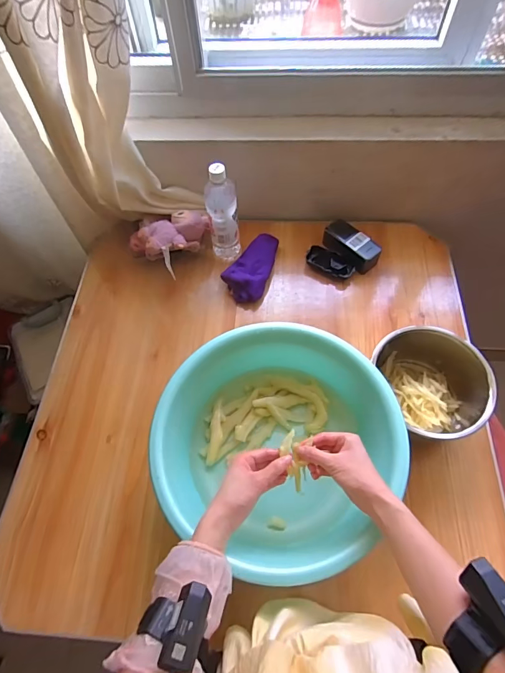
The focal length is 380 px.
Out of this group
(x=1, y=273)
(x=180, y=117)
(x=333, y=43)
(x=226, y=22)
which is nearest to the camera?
(x=333, y=43)

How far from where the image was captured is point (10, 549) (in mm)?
619

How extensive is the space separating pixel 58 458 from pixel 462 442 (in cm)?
72.6

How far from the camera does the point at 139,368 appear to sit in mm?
778

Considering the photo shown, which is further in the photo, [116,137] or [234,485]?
[116,137]

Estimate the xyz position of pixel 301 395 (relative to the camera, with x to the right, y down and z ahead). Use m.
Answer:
(0.091, 0.109, 0.706)

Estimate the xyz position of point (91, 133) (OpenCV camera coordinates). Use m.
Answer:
(-0.284, -0.358, 0.670)

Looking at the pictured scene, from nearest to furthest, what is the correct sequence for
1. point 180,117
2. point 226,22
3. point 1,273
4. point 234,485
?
point 234,485 → point 180,117 → point 226,22 → point 1,273

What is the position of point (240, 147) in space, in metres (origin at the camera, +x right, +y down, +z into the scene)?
(-0.027, -0.414, 0.835)

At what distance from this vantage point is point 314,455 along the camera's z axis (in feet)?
1.76

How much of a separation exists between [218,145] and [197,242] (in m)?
0.21

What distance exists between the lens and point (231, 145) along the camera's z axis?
0.83 metres

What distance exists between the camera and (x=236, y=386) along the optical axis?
2.397 ft

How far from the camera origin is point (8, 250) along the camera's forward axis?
104.6cm

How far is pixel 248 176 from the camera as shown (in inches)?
34.06

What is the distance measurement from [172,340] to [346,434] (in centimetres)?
41.9

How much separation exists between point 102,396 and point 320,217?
629 millimetres

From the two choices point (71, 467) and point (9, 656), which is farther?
point (9, 656)

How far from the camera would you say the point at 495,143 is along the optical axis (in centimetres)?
76.4

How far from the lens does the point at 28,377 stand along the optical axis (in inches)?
44.28

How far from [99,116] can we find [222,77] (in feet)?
0.86

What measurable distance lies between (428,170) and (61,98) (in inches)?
27.36
